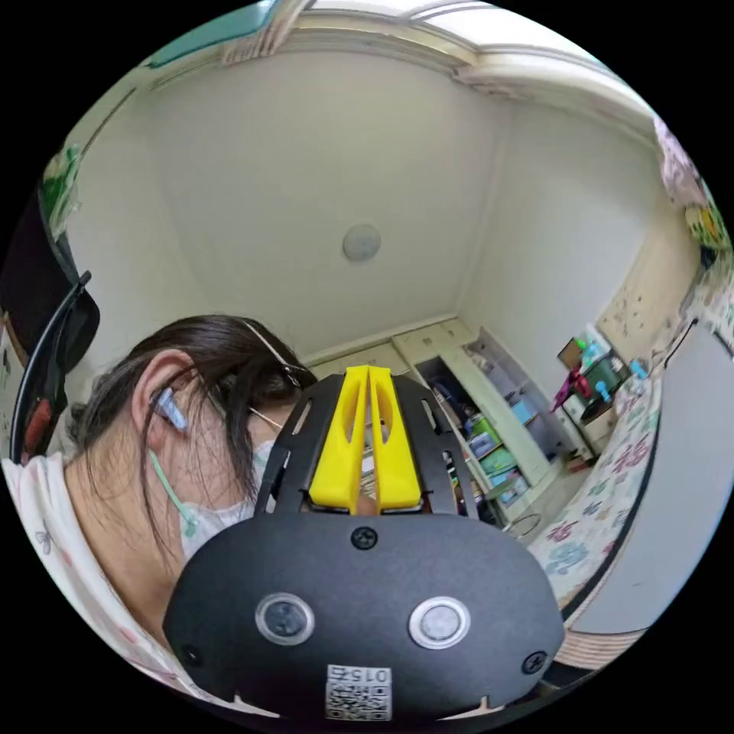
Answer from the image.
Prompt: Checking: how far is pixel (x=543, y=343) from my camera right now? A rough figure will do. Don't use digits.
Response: Two hundred seventy-five centimetres.

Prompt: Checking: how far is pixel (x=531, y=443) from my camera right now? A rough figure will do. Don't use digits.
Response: Two hundred eighty-one centimetres.

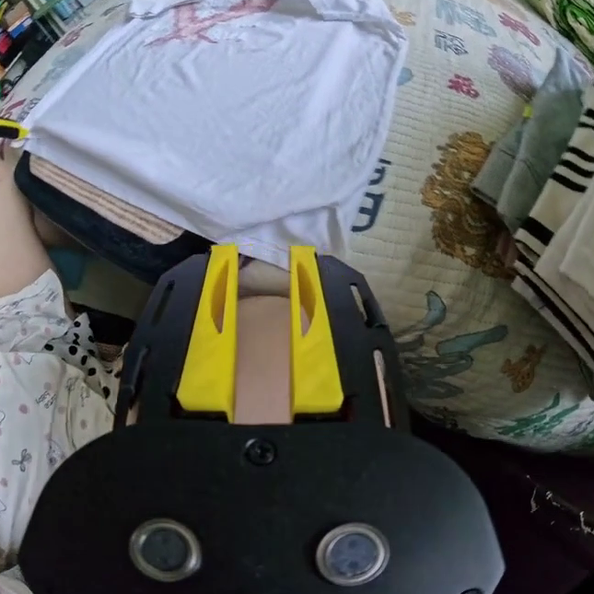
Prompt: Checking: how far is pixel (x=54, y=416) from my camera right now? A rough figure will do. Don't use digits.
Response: Twenty-seven centimetres.

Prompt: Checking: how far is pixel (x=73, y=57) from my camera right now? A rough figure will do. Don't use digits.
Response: Thirty-nine centimetres.

